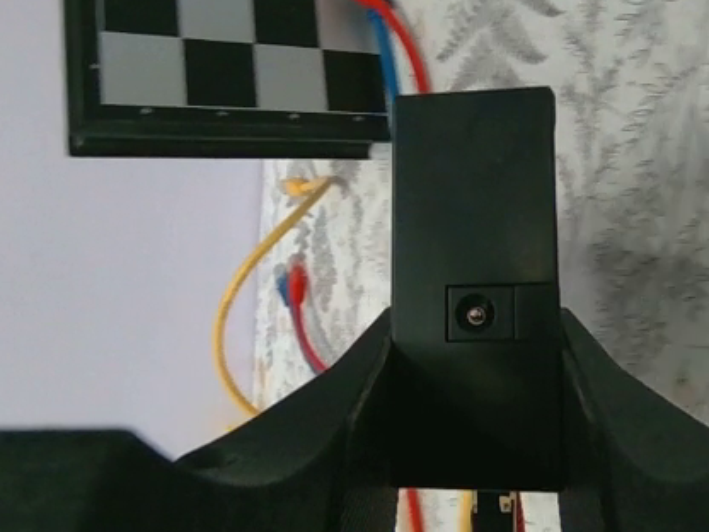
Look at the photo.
depth reading for the spot at pixel (178,171) (metres): 0.67
greater camera distance (the spot at pixel (305,179), the spot at pixel (362,96)): spot at pixel (305,179)
measured distance the spot at pixel (437,399) to the spot at pixel (697,63) (metres): 0.14
